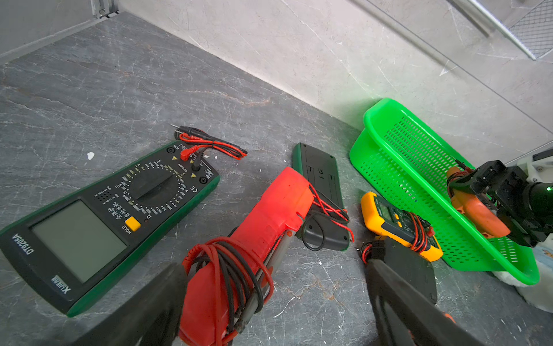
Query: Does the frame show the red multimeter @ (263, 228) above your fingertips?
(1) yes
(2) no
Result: (1) yes
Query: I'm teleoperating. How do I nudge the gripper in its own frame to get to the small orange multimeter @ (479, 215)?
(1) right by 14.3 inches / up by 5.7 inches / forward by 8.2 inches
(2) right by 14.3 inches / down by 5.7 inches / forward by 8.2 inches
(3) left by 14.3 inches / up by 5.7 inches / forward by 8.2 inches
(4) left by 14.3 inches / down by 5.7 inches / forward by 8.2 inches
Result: (2) right by 14.3 inches / down by 5.7 inches / forward by 8.2 inches
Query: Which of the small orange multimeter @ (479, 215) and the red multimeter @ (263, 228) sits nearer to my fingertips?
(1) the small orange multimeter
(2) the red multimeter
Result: (2) the red multimeter
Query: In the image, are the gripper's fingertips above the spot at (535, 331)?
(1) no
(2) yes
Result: (2) yes
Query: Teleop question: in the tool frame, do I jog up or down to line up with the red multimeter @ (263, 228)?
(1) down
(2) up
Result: (1) down
